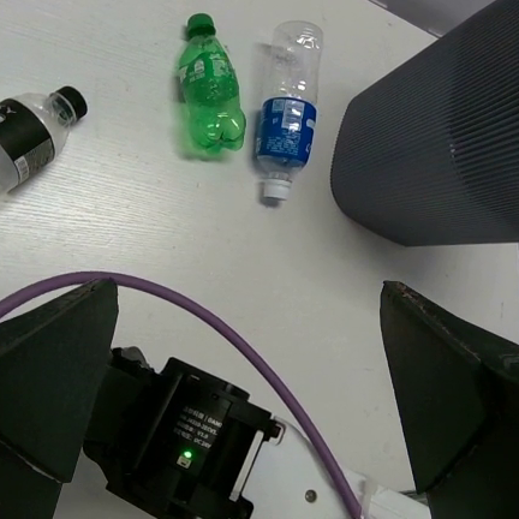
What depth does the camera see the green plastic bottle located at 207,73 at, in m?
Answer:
About 0.492 m.
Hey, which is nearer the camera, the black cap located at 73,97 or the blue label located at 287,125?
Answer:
That would be the black cap.
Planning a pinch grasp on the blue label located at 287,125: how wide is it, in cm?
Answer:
Close to 6.1 cm.
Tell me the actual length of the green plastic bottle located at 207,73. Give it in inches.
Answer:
It comes to about 6.2 in.
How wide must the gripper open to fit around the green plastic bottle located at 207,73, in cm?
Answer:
6.0 cm, roughly.
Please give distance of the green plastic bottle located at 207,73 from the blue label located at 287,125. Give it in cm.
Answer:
Estimated: 10.6 cm.
